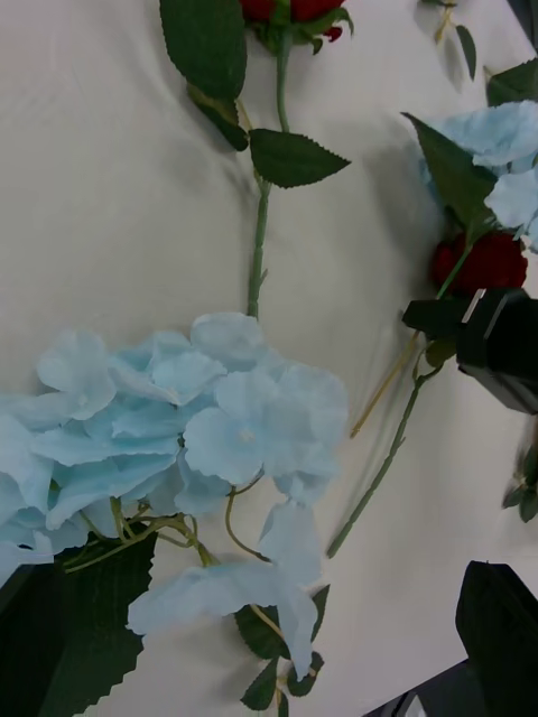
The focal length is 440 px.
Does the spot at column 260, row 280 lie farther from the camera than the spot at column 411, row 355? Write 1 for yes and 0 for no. 0
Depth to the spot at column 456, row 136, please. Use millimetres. roughly 328 millimetres
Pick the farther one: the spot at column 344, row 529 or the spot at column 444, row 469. the spot at column 444, row 469
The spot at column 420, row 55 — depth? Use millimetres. roughly 368 millimetres
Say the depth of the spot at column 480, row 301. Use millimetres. roughly 298 millimetres
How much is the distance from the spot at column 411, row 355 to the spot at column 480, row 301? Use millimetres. roughly 106 millimetres
